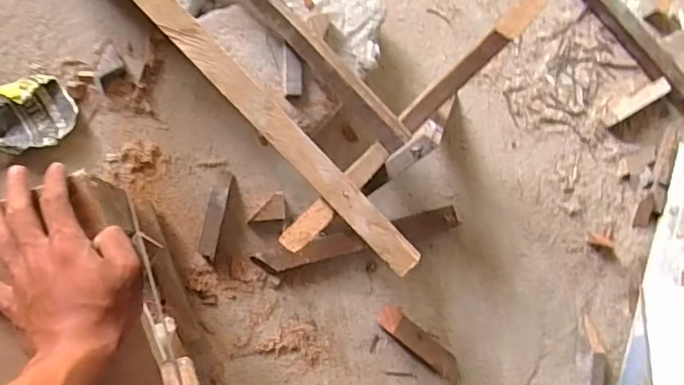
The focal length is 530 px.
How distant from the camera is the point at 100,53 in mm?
628

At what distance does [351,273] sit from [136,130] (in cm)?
32.3

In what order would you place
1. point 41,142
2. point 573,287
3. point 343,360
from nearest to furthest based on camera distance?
point 41,142 → point 343,360 → point 573,287

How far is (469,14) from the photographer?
0.753m

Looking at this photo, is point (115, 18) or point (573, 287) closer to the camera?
point (115, 18)

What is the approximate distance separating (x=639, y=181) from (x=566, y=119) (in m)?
0.134

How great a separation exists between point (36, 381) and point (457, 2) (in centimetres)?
67.9

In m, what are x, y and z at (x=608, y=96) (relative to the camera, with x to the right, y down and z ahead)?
(0.372, -0.135, 0.780)

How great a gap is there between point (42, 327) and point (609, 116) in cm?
73.7

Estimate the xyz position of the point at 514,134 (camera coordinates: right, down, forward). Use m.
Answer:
(0.236, -0.080, 0.752)

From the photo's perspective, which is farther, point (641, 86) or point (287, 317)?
point (641, 86)

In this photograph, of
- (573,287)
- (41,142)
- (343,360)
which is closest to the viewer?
(41,142)

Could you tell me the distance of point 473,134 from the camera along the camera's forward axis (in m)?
0.738

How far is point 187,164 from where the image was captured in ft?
2.131

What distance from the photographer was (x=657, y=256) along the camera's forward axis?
77.8cm

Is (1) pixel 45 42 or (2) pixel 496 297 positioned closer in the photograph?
(1) pixel 45 42

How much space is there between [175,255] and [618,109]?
62.8 centimetres

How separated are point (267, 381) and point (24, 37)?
1.693 ft

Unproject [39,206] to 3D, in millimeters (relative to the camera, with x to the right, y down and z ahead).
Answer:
(-224, 10, 377)

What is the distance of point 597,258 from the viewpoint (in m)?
0.768

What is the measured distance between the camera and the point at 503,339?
0.721 m

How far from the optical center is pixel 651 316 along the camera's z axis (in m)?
0.750

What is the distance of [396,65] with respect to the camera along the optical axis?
727 mm
